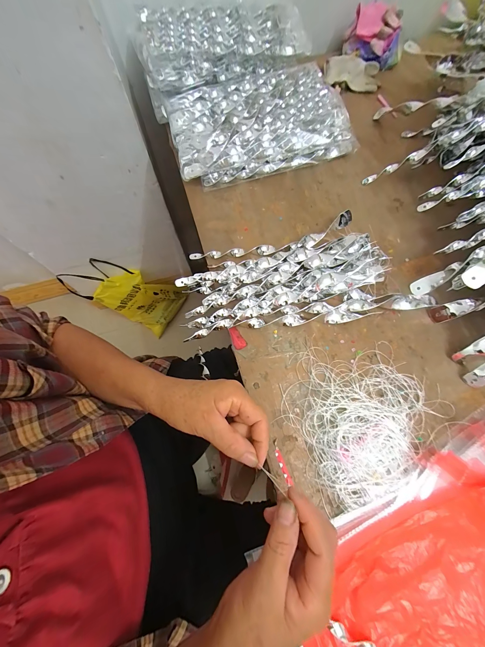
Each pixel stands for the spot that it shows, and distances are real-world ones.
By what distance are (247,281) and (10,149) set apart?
23.28 inches

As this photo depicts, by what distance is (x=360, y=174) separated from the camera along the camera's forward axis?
0.487 m

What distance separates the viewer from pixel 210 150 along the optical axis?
1.422ft

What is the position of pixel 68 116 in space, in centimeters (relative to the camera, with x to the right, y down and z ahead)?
(-33.2, -39.5, 47.3)

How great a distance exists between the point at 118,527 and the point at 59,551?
6.9cm

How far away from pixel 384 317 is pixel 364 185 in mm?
275

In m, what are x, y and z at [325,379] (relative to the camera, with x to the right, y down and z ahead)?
(0.116, 0.078, 0.345)

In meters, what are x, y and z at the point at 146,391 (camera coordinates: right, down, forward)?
(-0.097, 0.069, 0.249)

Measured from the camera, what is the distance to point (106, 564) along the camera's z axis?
217mm

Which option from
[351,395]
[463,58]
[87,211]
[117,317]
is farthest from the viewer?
[117,317]

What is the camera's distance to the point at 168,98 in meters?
0.465

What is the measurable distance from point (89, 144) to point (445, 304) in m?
0.743

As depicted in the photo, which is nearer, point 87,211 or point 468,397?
point 468,397

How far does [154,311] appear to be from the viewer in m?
1.100

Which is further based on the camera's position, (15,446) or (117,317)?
(117,317)

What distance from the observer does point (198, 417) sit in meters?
0.231

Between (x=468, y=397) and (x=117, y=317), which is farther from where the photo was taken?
(x=117, y=317)

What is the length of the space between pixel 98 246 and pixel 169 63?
542mm

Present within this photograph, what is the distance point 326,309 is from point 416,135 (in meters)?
0.486

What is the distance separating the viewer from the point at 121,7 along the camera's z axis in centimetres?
47.8

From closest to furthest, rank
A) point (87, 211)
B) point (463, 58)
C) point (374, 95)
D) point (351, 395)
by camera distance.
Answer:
point (351, 395), point (463, 58), point (374, 95), point (87, 211)

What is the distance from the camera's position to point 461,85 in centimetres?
35.6

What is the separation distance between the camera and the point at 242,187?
0.462 metres
